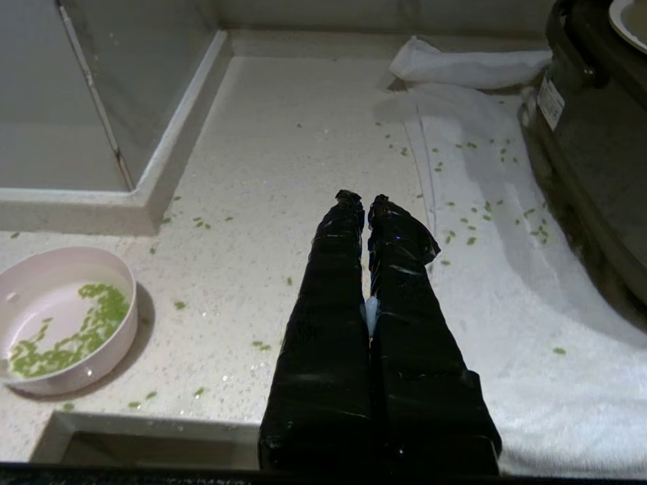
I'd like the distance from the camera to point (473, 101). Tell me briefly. Close to 60.1 centimeters.
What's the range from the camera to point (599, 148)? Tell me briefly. Looks like 36.3 centimeters.
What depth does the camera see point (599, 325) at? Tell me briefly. 36.4 centimeters from the camera.
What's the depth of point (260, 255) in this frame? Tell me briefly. Roughly 41.6 centimeters.
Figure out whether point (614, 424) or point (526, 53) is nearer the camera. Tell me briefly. Point (614, 424) is the nearer one.
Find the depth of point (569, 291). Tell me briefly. About 38.8 centimeters from the camera.
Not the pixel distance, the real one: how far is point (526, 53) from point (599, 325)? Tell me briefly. Straight line: 45.0 centimeters.
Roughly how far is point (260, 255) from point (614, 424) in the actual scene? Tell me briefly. Around 30.5 centimeters, point to point.
